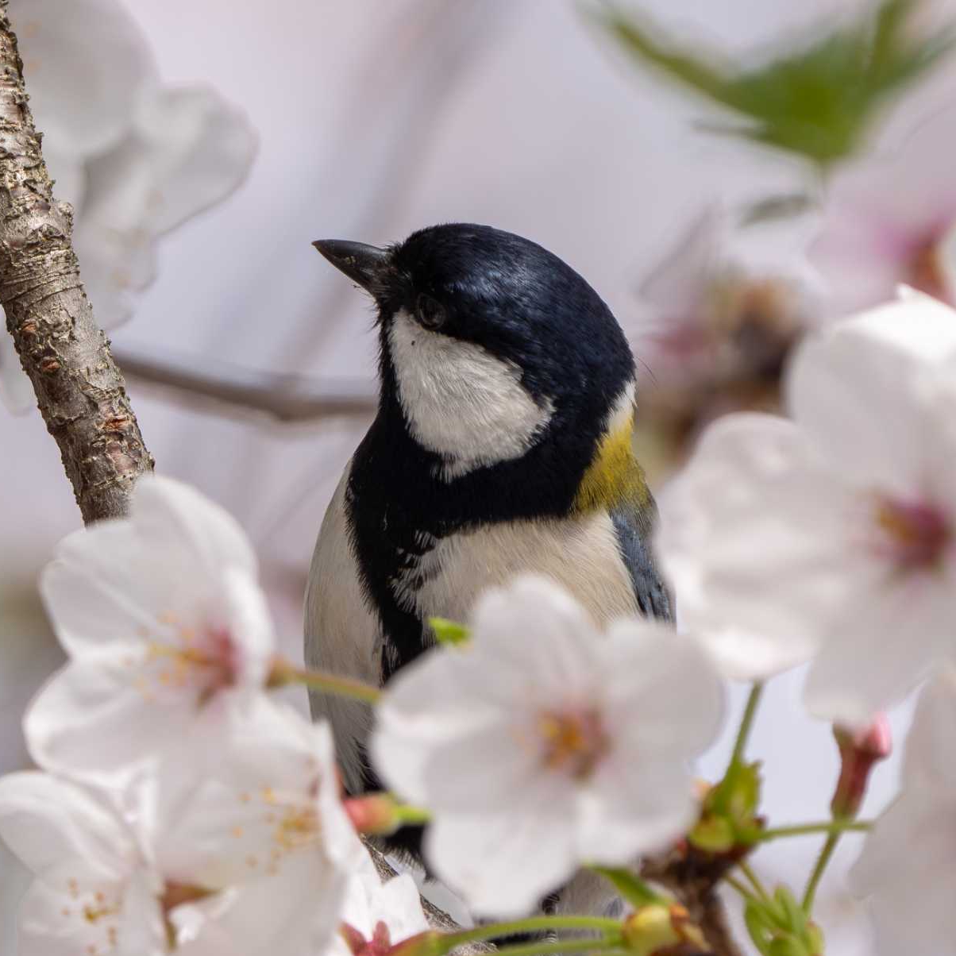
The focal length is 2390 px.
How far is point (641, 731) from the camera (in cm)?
21.4
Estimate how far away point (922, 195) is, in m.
0.264
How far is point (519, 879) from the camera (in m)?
0.212
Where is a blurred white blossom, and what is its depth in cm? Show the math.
Location: (841, 518)
Edges: (769, 675), (926, 298)
Size in pixels = sqrt((926 - 769)^2 + (675 - 298)^2) = 408 px
Real size: about 3.7 cm
Distance from the camera = focal length * real size / size in pixels = 2390 * 3.7 / 408 = 21.7 cm
